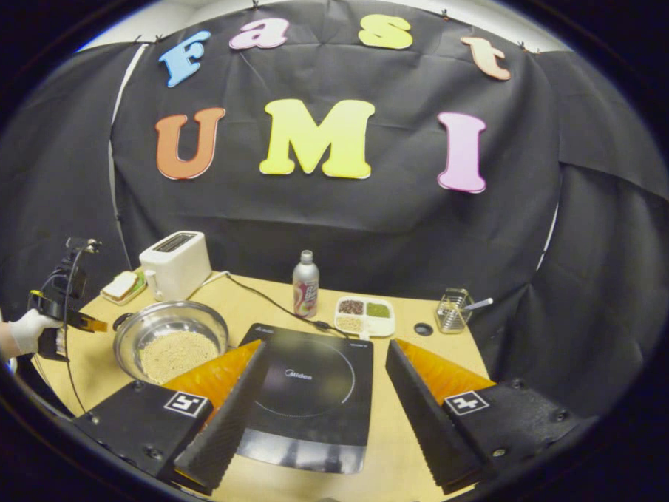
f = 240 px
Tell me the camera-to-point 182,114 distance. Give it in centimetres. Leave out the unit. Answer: 61.5
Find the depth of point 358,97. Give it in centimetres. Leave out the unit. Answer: 60.5
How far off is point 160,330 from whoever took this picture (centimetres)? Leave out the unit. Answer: 41.6
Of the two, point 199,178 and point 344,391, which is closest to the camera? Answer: point 344,391
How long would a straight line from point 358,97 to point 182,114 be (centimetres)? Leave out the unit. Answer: 64.9
